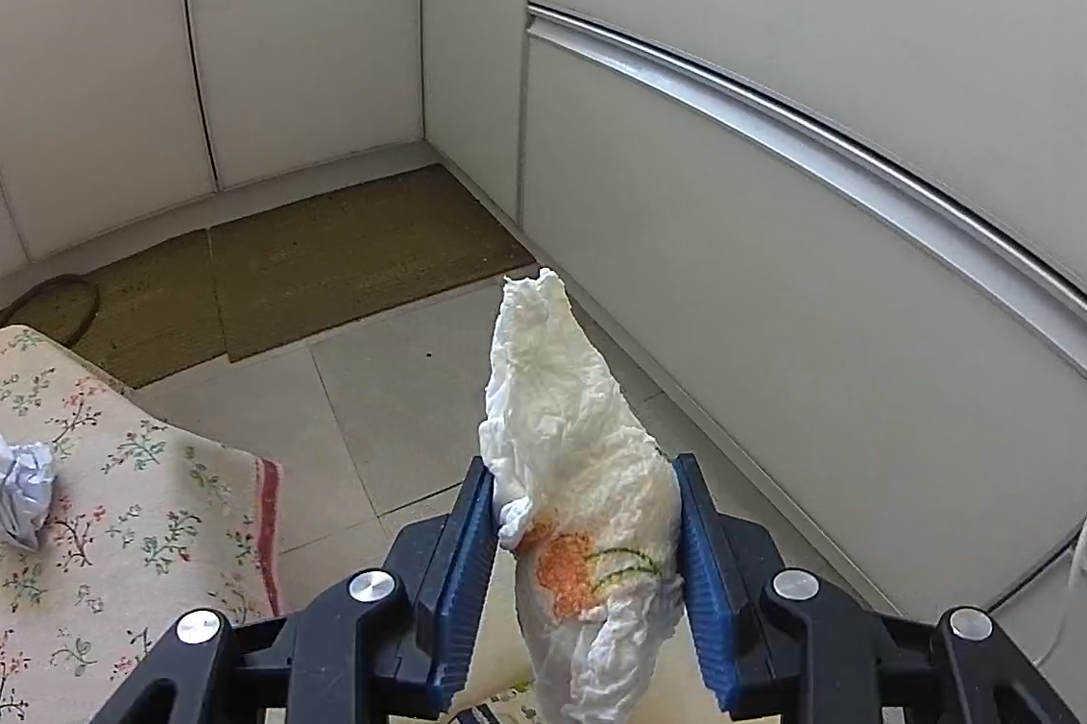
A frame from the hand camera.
Q1. Edge to edge, how wide is the white plastic bag at pixel (587, 494)? Answer in a sentence.
A1. To grasp the white plastic bag at pixel (587, 494), the gripper must open about 3.2 cm.

Q2. what depth is the white plastic bag at pixel (587, 494) at
Answer in a sentence.
A2. The photo places the white plastic bag at pixel (587, 494) at a depth of 9.8 cm.

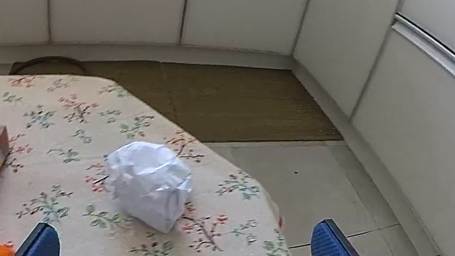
Q3. what depth is the white plastic bag at pixel (151, 185) at
Answer in a sentence.
A3. The photo places the white plastic bag at pixel (151, 185) at a depth of 26.7 cm.

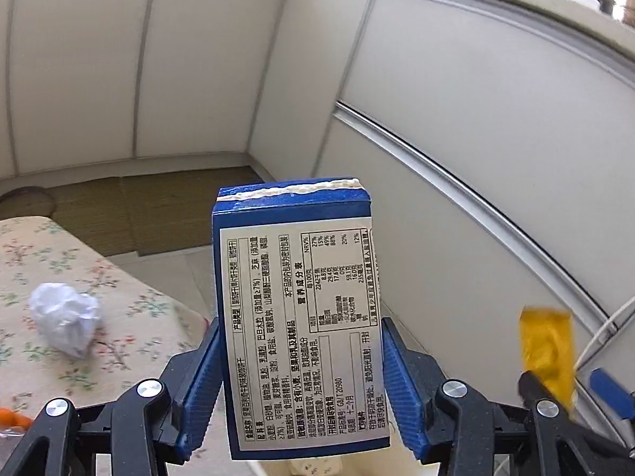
Q4. what depth is the yellow snack bag at
Answer in a sentence.
A4. The photo places the yellow snack bag at a depth of 17.9 cm.

